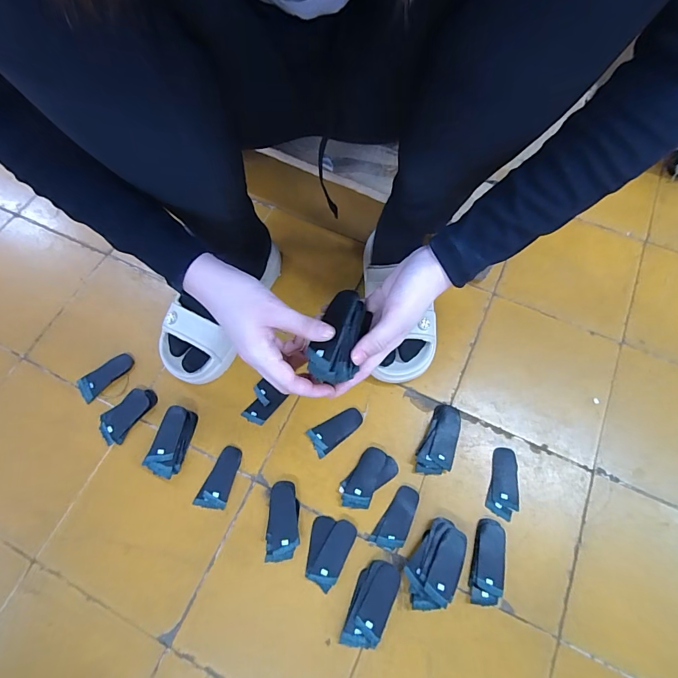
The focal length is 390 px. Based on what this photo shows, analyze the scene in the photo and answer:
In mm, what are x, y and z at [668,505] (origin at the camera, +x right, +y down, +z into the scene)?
(416, 210, 486)

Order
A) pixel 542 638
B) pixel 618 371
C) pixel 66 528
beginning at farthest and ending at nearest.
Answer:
pixel 618 371 → pixel 66 528 → pixel 542 638

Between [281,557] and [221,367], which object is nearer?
[281,557]

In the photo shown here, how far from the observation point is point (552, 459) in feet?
1.686

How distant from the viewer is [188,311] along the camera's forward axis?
51.8 cm

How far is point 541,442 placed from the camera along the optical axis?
20.60 inches

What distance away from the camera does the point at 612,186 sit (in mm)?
292

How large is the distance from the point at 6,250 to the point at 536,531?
906 millimetres

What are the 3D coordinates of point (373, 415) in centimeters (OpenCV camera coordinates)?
(4.9, 10.6, 53.9)

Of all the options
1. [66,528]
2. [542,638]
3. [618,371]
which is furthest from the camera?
[618,371]

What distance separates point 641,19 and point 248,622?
0.626 m

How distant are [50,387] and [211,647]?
0.408 m

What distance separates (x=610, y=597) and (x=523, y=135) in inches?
20.25

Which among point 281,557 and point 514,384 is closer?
point 281,557

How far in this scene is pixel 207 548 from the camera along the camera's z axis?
1.567 ft

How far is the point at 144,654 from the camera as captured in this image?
0.440 metres

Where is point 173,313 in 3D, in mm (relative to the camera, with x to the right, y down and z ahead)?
(-225, -35, 523)

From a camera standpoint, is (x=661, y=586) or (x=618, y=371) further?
(x=618, y=371)

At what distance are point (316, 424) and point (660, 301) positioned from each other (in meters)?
0.553

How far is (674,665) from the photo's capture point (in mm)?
423

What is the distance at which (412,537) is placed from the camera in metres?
0.478

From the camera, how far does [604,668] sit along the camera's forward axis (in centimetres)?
42.6

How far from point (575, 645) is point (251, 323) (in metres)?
0.507
